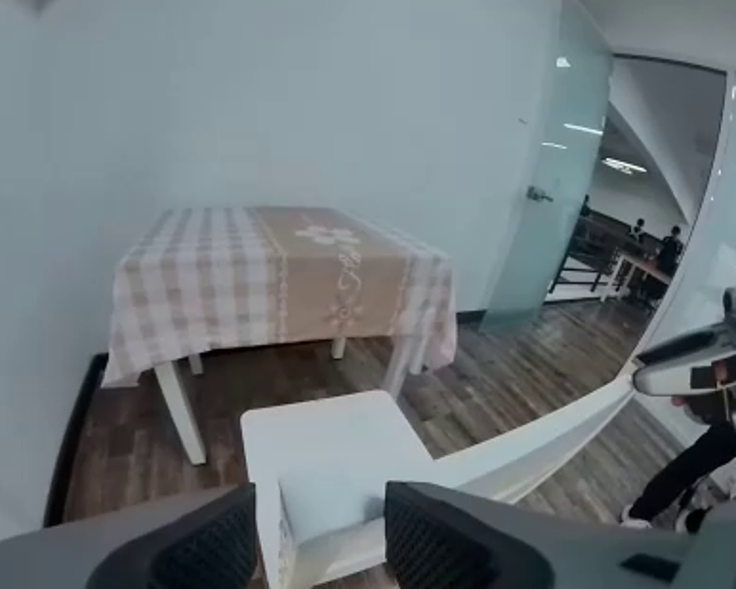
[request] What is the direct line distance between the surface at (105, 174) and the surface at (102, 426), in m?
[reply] 0.992 meters
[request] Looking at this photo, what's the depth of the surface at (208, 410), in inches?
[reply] 39.3 inches
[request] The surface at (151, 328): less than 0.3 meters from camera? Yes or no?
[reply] No
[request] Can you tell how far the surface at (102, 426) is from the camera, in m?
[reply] 0.764 meters
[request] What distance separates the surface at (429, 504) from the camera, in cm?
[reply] 7.2 centimeters
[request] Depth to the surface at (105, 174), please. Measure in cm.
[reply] 78.5 centimeters
